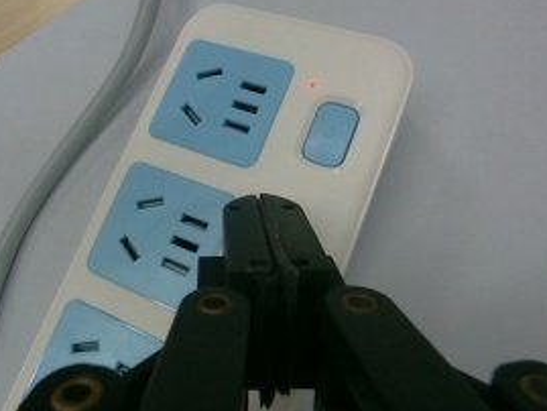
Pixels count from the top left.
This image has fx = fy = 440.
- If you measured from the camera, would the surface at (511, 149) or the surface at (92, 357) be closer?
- the surface at (92, 357)
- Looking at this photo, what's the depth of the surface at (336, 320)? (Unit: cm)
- 6.9 centimetres
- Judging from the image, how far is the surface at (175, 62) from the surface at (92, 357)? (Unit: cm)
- 8.9 centimetres
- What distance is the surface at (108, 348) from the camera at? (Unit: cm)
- 11.2 centimetres
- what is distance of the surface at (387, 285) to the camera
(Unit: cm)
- 13.9 centimetres
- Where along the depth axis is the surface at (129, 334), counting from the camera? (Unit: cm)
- 11.2 centimetres
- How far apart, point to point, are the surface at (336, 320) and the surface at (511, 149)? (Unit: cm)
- 10.7 centimetres
